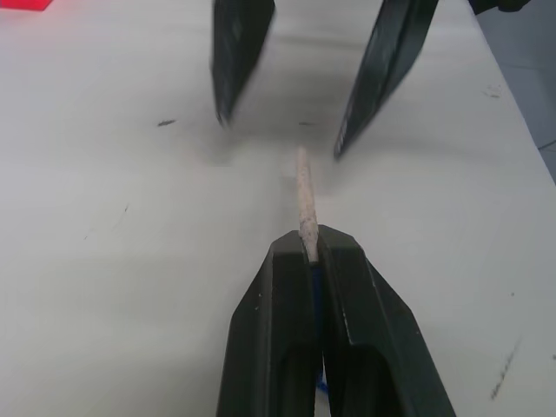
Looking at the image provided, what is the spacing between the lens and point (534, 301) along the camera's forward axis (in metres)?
0.107

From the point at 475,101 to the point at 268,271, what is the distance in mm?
148

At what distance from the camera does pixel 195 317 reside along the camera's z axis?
101 mm

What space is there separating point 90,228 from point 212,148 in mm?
54

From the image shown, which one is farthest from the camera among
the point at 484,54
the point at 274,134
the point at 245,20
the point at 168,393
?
the point at 484,54

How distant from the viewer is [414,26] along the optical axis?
101mm

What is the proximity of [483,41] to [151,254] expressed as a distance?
0.695ft

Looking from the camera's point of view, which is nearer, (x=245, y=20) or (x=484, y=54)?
(x=245, y=20)

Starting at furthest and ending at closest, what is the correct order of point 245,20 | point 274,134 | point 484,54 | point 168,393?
1. point 484,54
2. point 274,134
3. point 245,20
4. point 168,393

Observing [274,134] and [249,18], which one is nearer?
[249,18]

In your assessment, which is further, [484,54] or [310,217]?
[484,54]

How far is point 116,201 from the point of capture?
12.5cm

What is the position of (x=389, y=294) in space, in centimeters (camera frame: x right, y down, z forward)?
(2.2, 1.8, 6.9)

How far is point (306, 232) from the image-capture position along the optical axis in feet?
0.302

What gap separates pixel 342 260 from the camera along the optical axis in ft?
0.241

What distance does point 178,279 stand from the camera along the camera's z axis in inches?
4.25

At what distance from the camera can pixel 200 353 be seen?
3.76 inches

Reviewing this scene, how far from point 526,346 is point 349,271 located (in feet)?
0.232

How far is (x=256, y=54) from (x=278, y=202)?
0.052 m

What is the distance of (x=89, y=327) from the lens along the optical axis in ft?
0.325

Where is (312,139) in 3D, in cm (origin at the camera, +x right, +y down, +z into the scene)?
(1.4, -2.8, 14.3)

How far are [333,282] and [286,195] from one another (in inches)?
2.43

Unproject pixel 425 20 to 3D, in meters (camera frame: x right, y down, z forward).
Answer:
(0.045, -0.057, 0.103)
